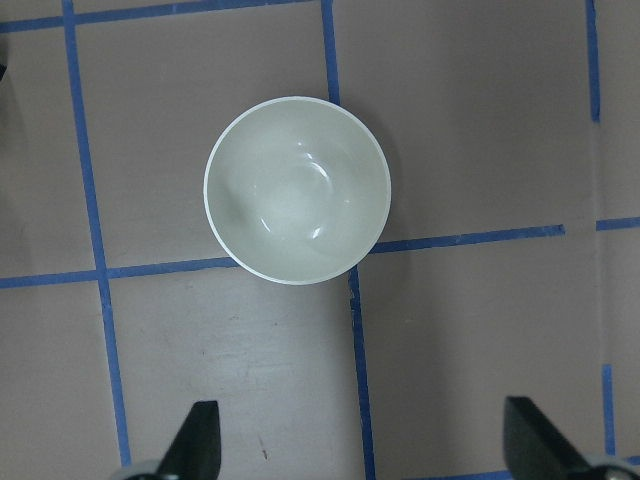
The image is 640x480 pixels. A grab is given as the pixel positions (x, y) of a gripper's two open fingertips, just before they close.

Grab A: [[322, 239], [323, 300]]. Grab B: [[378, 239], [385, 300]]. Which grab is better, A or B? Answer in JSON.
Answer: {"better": "A", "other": "finger_hits_object"}

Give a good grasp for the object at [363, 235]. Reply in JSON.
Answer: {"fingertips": [[345, 202], [401, 204]]}

